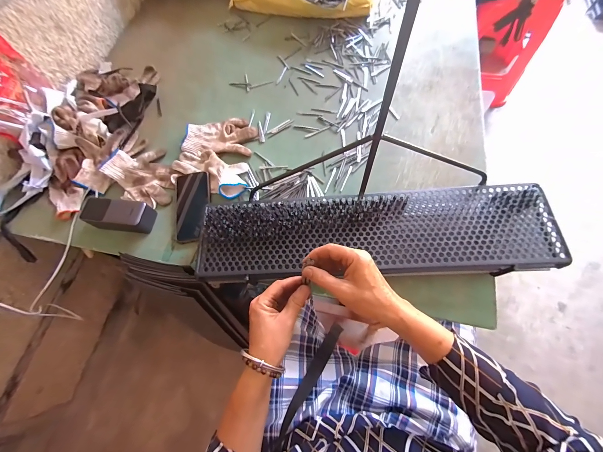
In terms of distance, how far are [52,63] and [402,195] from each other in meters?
0.92

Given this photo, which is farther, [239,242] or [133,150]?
[133,150]

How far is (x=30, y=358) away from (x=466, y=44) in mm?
1533

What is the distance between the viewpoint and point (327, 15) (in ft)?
2.47

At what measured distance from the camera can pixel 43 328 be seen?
777 mm

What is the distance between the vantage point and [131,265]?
518mm

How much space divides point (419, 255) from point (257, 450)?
1.175 ft

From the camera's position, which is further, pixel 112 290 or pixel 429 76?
pixel 112 290

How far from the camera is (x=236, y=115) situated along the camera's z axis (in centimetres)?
66.6

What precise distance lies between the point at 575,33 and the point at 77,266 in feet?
9.74

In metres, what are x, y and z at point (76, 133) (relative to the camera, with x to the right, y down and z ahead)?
(-0.534, -0.220, 0.618)

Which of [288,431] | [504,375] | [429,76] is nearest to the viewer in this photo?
[504,375]

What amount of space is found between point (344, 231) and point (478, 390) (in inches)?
10.62

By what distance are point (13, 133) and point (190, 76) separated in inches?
16.89

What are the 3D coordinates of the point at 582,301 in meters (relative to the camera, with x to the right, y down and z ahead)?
(1.115, 0.301, 1.034)

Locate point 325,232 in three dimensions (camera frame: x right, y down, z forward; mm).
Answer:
(42, 11, 459)

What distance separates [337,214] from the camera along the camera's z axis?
1.512 ft

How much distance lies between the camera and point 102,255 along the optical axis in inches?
33.73

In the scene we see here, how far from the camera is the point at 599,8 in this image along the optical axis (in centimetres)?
156.9

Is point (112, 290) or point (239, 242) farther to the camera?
point (112, 290)

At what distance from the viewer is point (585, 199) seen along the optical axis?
4.364ft

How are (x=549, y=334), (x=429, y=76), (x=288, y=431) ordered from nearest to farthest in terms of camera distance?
1. (x=288, y=431)
2. (x=429, y=76)
3. (x=549, y=334)

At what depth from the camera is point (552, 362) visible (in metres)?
0.95
